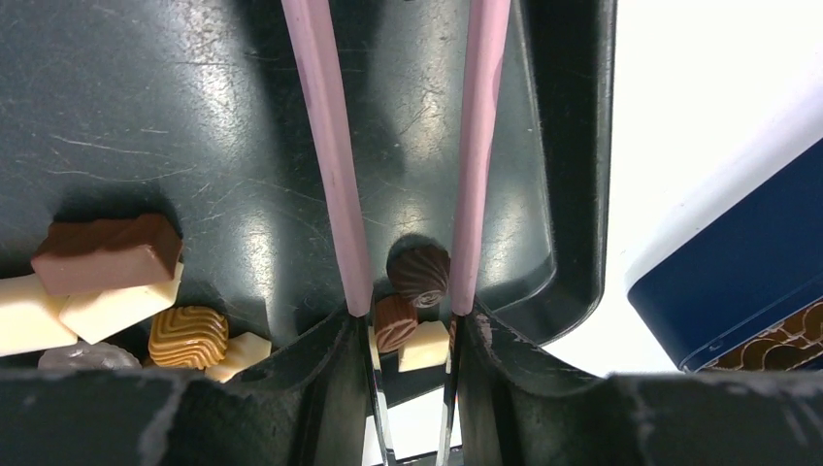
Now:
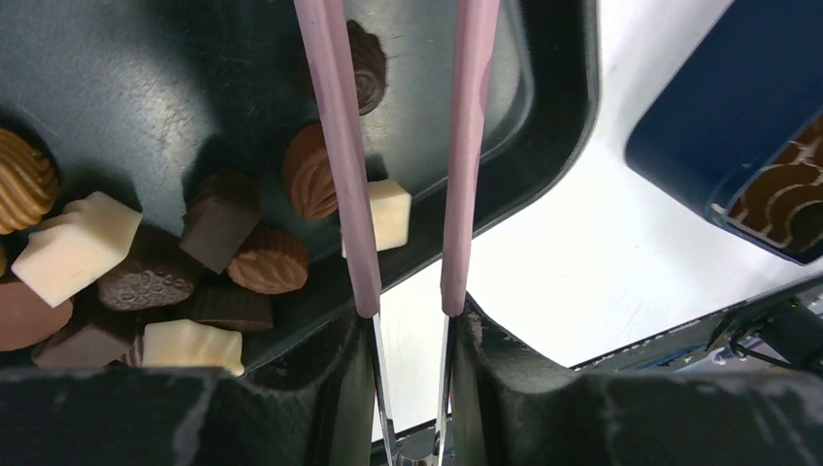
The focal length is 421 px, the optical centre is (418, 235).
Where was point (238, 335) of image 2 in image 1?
hidden
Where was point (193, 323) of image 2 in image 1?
hidden
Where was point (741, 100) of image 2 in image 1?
[719, 294]
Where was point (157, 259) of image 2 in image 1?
hidden
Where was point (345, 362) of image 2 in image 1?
on the gripper
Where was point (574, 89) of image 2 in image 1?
[585, 285]
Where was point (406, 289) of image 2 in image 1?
hidden
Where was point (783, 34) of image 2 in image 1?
[758, 255]
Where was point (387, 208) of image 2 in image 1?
[435, 347]
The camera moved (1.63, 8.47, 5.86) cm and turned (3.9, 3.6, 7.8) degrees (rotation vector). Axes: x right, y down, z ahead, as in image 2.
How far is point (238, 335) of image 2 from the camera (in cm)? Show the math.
Match in image 1: hidden, so can't triangulate
Estimated depth ~ 17.4 cm
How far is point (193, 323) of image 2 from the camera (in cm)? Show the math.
Match in image 1: hidden, so can't triangulate
Estimated depth ~ 15.3 cm
